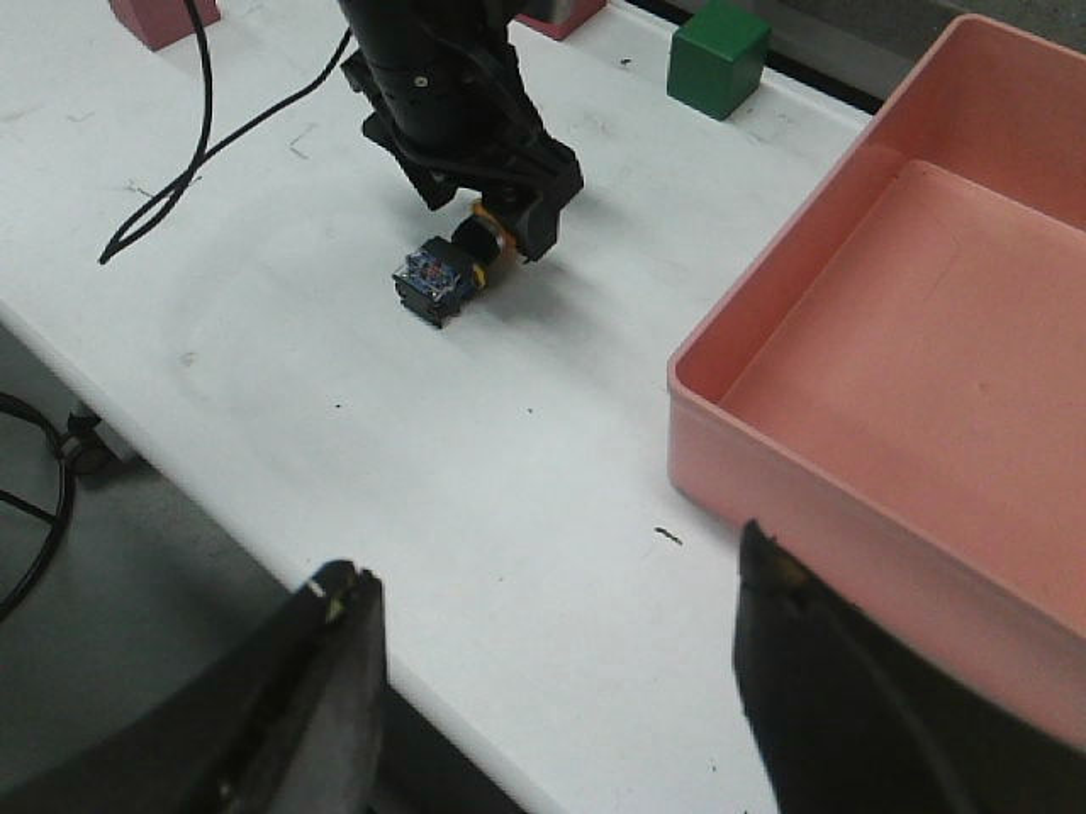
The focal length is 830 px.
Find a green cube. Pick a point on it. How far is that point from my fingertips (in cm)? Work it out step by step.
Where the fingertips would meet: at (559, 616), depth ~ 11.7 cm
Green cube: at (722, 46), depth ~ 54.4 cm
Ahead = object depth - fingertip depth = 54.4 - 11.7 = 42.7 cm
Right of the fingertips ~ 11.6 cm
Down from the fingertips ~ -25.2 cm
Distance = sqrt(ahead**2 + right**2 + down**2) = sqrt(42.7**2 + 11.6**2 + (-25.2)**2) = 50.9 cm
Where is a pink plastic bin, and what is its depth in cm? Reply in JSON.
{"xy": [879, 390], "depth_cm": 45.7}
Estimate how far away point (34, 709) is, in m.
1.107
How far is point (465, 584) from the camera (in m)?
0.408
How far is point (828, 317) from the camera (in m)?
0.483
